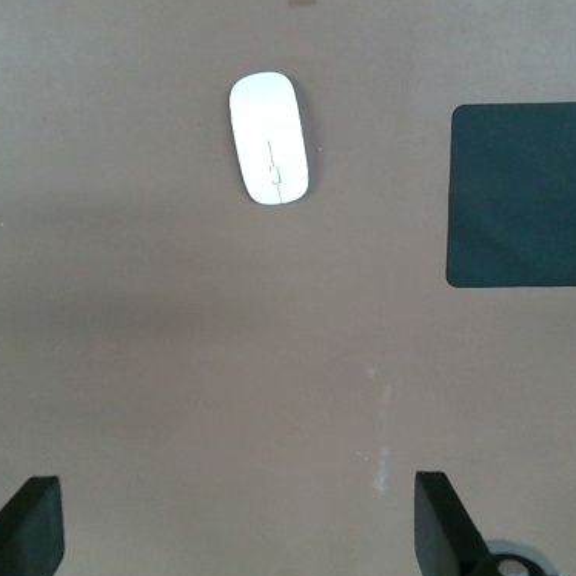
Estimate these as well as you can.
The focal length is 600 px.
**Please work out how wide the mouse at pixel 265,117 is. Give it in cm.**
6.0 centimetres

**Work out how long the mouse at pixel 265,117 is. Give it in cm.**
11.3 centimetres

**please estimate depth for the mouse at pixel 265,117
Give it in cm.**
51.1 centimetres

